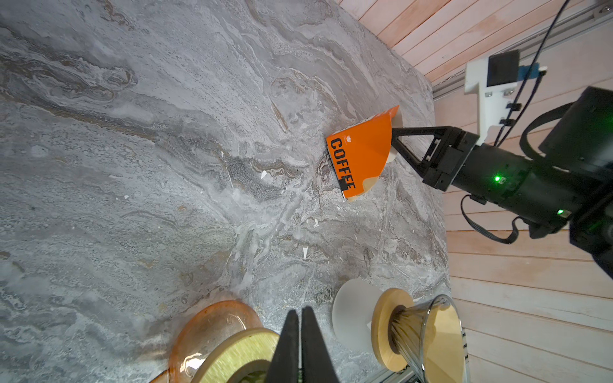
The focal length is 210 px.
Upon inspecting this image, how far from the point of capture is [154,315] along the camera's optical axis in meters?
0.224

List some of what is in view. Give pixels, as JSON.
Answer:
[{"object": "clear dripper", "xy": [411, 334]}]

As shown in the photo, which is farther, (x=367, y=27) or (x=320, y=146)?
(x=367, y=27)

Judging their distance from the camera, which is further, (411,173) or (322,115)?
(411,173)

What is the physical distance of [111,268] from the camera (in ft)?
0.684

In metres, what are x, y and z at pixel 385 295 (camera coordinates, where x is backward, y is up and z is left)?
(-0.305, -0.131, -0.121)

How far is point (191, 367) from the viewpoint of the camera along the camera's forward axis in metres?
0.222

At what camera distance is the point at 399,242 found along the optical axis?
50.7 cm

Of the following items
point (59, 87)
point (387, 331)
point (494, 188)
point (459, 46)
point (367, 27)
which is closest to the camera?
point (59, 87)

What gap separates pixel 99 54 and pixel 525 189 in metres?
0.468

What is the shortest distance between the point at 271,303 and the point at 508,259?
691mm

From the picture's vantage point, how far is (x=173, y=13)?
26.6 cm

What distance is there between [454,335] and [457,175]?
18.6 centimetres

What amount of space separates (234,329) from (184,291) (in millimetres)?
74

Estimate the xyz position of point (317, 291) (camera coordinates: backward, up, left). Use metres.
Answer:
(-0.350, -0.144, -0.027)

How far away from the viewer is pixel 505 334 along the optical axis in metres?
0.596

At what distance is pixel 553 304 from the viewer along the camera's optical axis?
531 millimetres

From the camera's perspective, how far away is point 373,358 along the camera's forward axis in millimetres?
413
